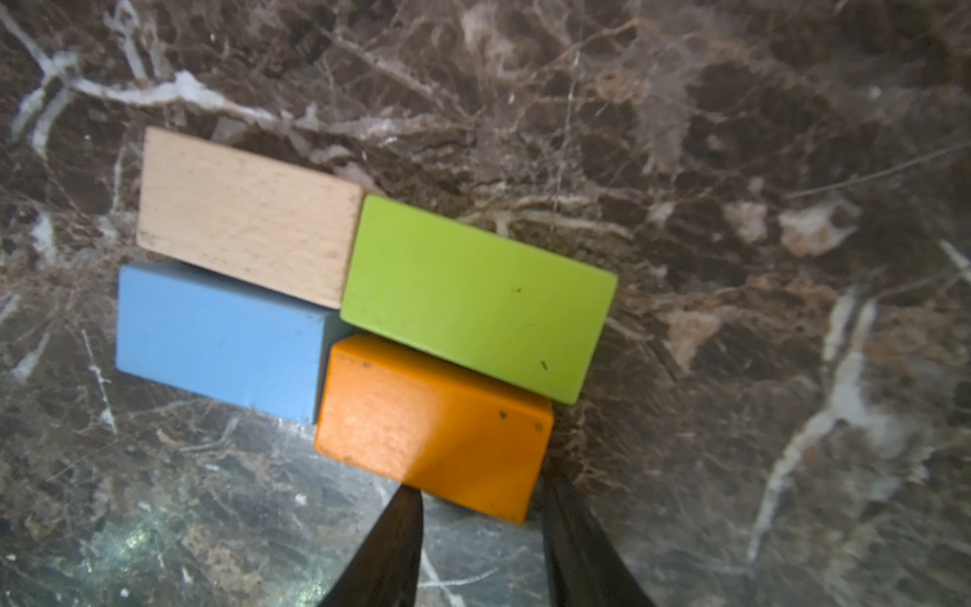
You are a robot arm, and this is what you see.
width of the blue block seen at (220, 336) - 3.1 cm
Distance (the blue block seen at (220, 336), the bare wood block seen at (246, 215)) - 3.1 cm
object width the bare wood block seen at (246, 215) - 2.9 cm
